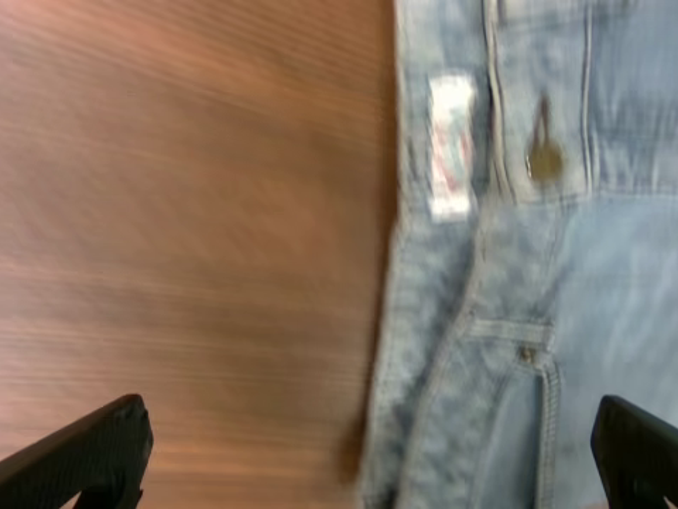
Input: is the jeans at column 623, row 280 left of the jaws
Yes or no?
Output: no
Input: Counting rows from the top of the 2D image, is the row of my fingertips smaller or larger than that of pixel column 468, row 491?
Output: smaller
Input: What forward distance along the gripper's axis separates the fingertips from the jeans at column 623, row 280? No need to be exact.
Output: 14 cm
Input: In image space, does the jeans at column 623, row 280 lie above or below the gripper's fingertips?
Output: above
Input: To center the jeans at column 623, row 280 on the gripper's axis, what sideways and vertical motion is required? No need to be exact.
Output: 13 cm to the right, then 5 cm down
